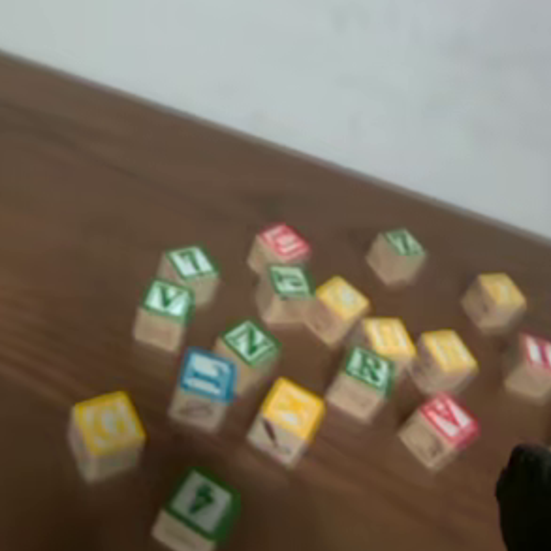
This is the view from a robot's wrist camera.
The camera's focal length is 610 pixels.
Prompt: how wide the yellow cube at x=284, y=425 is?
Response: 3.2 cm

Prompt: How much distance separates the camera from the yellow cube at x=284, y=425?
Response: 33.8 cm

